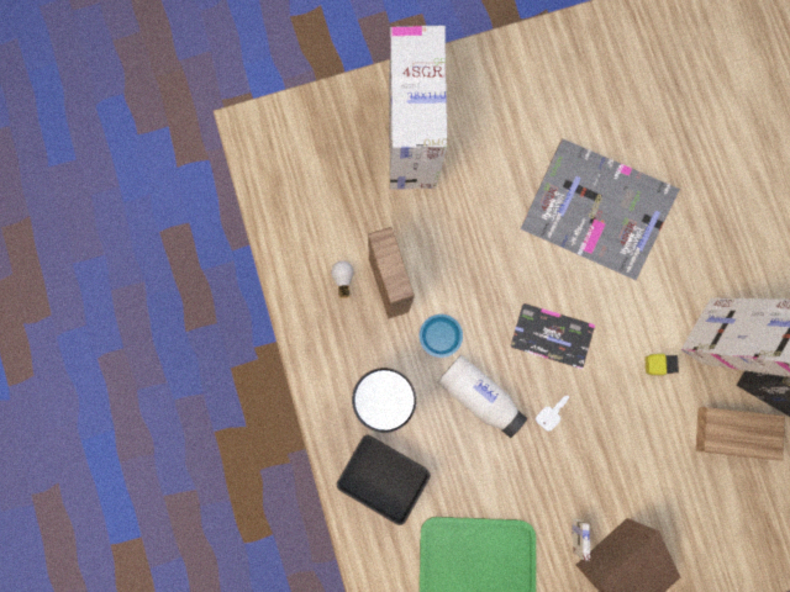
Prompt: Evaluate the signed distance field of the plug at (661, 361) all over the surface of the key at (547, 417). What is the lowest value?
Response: 9.0 cm

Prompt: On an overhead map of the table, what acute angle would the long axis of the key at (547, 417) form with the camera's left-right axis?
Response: 47°

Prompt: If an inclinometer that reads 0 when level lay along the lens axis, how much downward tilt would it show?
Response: 82°

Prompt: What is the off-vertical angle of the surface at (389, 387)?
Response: 90°

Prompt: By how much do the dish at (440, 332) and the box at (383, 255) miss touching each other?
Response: 2.0 cm

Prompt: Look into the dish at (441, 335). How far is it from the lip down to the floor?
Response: 0.8 cm

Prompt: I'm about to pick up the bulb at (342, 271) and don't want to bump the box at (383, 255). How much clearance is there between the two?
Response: 2.1 cm

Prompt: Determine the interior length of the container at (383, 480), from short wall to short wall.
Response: 8.1 cm

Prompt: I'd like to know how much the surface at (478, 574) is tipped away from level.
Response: 0°

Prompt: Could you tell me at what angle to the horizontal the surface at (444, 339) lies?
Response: 0°

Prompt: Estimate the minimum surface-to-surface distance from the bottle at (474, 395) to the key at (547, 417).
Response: 1.7 cm

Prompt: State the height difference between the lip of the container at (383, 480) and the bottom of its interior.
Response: 4.2 cm

